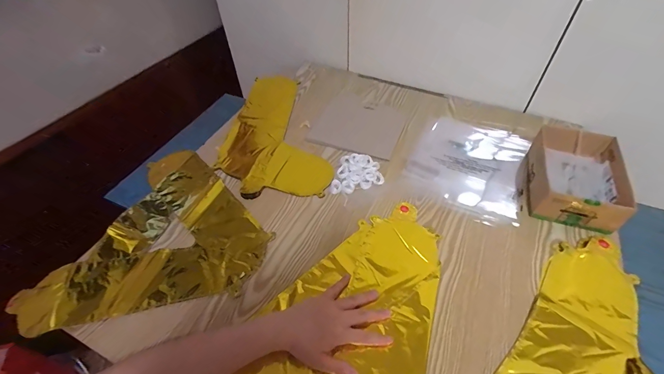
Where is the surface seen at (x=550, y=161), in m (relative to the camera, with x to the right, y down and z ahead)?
(0.431, -0.050, 0.629)

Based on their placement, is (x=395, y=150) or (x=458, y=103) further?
(x=458, y=103)

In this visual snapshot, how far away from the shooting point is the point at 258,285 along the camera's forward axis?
1.627 feet

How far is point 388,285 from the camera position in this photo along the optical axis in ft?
1.597

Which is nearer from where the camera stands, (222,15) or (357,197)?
(357,197)

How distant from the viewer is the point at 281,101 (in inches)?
32.23

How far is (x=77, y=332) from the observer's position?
452mm

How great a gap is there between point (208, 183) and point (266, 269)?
0.237m

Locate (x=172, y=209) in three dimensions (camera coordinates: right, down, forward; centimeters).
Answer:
(-30.1, 4.3, 60.1)

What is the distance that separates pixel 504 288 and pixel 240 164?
1.757 ft

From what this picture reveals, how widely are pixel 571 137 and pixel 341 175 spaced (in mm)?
450

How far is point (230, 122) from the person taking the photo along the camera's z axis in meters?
0.777

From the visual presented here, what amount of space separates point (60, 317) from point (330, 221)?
1.422 ft

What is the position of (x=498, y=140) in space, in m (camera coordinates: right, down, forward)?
(0.379, -0.106, 0.724)

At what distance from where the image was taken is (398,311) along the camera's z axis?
1.511 feet

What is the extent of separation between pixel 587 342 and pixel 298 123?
0.650 m

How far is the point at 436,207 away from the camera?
1.927 feet

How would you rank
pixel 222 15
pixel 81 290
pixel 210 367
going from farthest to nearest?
pixel 222 15 → pixel 81 290 → pixel 210 367

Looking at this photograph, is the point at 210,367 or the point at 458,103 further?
the point at 458,103

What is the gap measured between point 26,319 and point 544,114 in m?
1.082

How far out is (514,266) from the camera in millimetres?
506

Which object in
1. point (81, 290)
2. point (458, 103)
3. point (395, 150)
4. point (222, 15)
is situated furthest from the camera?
point (222, 15)

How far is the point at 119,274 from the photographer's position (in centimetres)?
51.9
